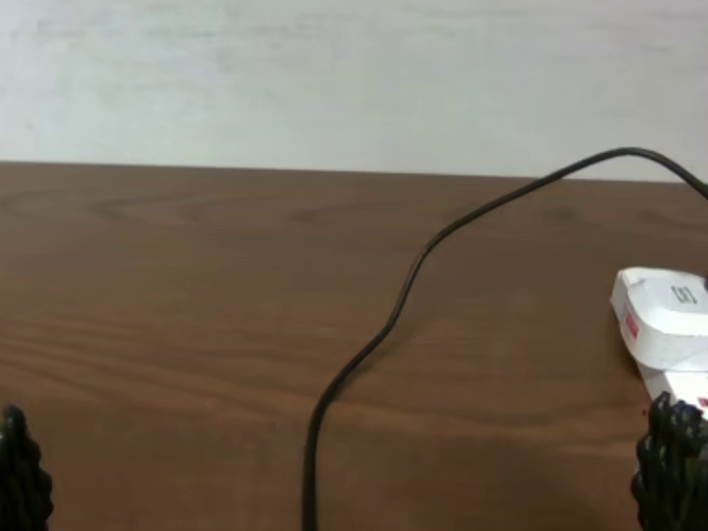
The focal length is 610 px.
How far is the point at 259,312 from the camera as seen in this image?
421mm

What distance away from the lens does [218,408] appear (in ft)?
1.123

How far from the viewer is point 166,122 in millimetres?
621

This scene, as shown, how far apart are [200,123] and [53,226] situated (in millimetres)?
178

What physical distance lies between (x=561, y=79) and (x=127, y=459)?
474mm

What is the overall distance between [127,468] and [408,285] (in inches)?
8.76

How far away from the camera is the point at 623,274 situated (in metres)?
0.370

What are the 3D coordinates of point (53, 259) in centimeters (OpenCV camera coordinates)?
(-25.1, -0.5, 49.3)

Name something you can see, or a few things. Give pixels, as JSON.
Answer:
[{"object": "charger cable", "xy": [347, 369]}]

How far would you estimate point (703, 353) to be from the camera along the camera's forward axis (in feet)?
1.038

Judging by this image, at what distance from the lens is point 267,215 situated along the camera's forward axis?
21.47 inches

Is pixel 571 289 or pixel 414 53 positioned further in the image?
pixel 414 53

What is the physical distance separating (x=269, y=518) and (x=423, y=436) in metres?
0.090

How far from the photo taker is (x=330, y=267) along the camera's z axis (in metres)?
0.466

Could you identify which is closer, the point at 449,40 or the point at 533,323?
the point at 533,323

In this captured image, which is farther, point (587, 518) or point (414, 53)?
point (414, 53)

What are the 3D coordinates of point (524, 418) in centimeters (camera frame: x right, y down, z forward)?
(9.1, 8.2, 32.9)

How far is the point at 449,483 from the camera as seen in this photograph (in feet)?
0.969
